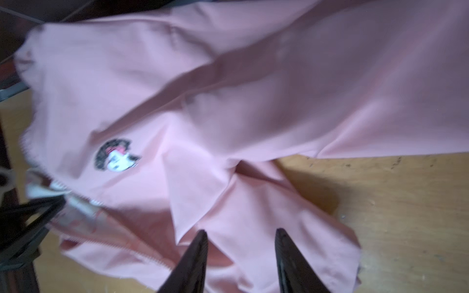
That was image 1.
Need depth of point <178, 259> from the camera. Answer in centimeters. 21.8
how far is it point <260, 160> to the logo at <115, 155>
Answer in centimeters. 15.7
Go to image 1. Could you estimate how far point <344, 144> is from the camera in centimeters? 14.8
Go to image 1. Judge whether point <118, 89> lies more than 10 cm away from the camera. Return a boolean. True
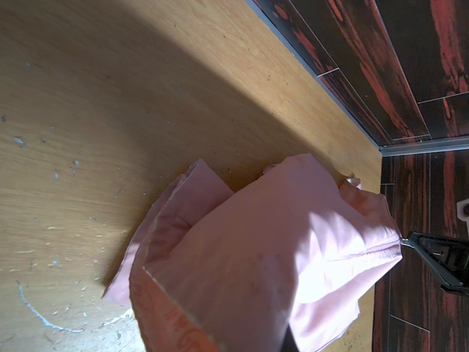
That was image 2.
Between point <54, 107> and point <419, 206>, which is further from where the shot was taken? point <419, 206>
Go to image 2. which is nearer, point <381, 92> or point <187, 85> point <187, 85>
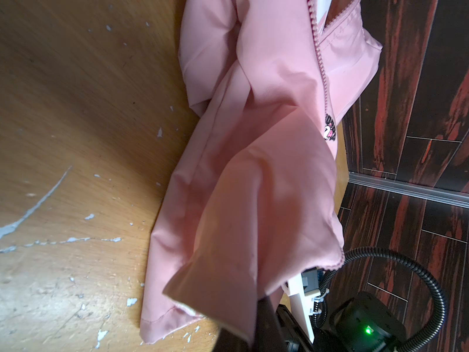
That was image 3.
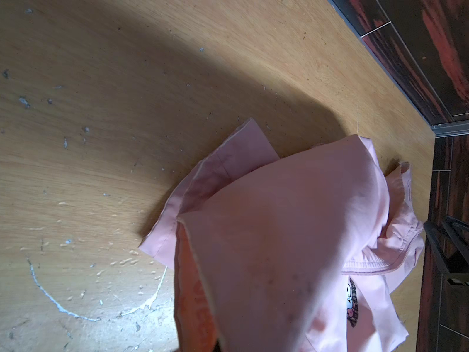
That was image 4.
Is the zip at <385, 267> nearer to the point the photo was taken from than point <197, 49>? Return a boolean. False
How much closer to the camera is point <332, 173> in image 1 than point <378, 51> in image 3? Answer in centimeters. 7.6
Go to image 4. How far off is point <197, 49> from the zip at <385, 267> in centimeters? 35.1
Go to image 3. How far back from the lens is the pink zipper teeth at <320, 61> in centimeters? 15.9
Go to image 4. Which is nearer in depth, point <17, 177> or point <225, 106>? point <17, 177>
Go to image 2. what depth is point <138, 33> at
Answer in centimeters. 24.4
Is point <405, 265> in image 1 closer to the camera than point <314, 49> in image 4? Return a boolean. True
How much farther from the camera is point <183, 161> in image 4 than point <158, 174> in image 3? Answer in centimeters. 4.4
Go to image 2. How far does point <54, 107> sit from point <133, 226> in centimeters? 12.5
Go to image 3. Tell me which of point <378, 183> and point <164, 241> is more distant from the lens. point <378, 183>
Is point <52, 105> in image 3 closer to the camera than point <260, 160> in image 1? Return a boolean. True
